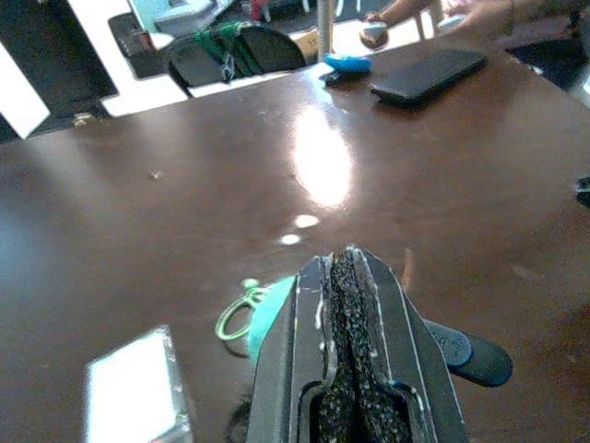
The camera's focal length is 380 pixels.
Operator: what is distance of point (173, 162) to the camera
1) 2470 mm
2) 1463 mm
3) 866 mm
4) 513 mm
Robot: 4
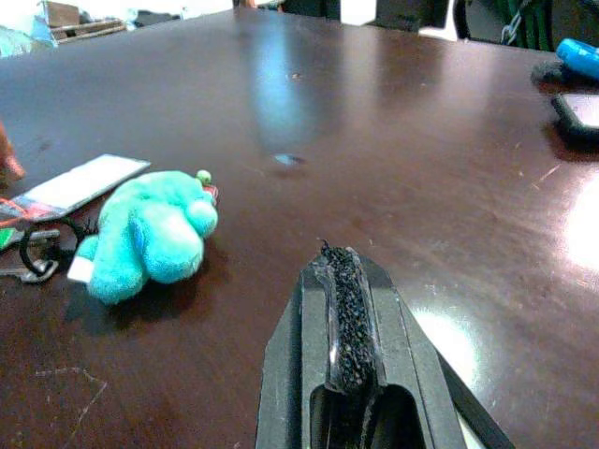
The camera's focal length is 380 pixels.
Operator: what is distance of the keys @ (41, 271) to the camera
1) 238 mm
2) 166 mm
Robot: 1
